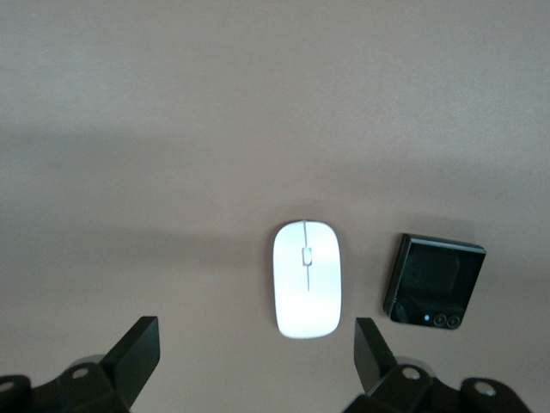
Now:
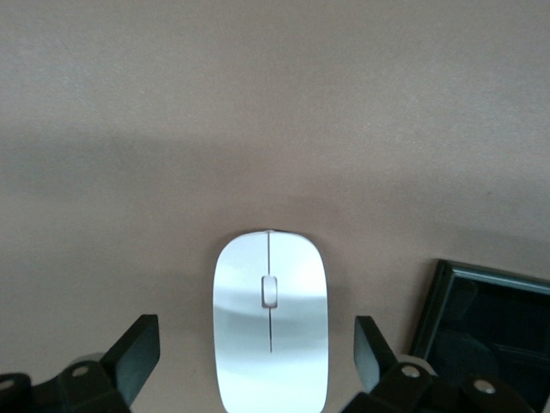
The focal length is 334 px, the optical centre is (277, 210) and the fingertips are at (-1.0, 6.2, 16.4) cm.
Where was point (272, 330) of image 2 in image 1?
[309, 278]
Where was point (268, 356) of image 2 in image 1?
[307, 293]
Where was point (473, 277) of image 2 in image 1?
[422, 242]
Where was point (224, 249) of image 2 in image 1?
[279, 233]
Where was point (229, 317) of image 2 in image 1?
[284, 272]
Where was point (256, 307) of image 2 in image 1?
[299, 266]
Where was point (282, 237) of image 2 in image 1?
[313, 224]
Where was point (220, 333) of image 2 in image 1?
[279, 281]
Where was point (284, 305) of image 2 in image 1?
[315, 264]
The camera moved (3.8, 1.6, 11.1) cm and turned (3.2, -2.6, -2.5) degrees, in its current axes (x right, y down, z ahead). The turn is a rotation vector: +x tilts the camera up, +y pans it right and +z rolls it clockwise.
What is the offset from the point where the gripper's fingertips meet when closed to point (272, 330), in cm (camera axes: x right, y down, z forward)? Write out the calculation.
In image 1: (309, 278)
Lens distortion: small
With the camera's turn undone = (309, 278) rotated by (-3.2, 2.6, 2.5) degrees = (321, 300)
Disparity in x = 321 − 272 = 49 px
Pixels from centre = 321 − 277 = 44 px
Depth = (focal length × move right − pixels from centre × move ahead) / disparity = (334 × 3.8 − 44 × 11.1) / 49 = (1269.2 − 488.4) / 49 = 780.8 / 49 = 15.9 cm
Right of the camera = (x − centre x) × depth / focal length = (272 − 277) × 15.9 / 334 = -0.2 cm
Down from the camera = (y − centre y) × depth / focal length = (330 − 210) × 15.9 / 334 = 5.7 cm
Offset = (right, down, depth) − fingertips = (-0.2, 5.7, 15.9) − (-1.0, 6.2, 16.4) = (0.8, -0.5, -0.5) cm
Between the fingers? yes
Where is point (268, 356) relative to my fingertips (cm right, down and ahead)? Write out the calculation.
In image 1: (307, 293)
Lens distortion: small
With the camera's turn undone = (307, 293) rotated by (-3.2, 2.6, 2.5) degrees = (319, 315)
Disparity in x = 319 − 268 = 51 px
Pixels from centre = 319 − 277 = 42 px
Depth = (focal length × move right − pixels from centre × move ahead) / disparity = (334 × 3.8 − 42 × 11.1) / 51 = (1269.2 − 466.2) / 51 = 803 / 51 = 15.7 cm
Right of the camera = (x − centre x) × depth / focal length = (268 − 277) × 15.7 / 334 = -0.4 cm
Down from the camera = (y − centre y) × depth / focal length = (356 − 210) × 15.7 / 334 = 6.9 cm
Offset = (right, down, depth) − fingertips = (-0.4, 6.9, 15.7) − (-1.0, 6.2, 16.4) = (0.6, 0.7, -0.7) cm
Between the fingers? yes
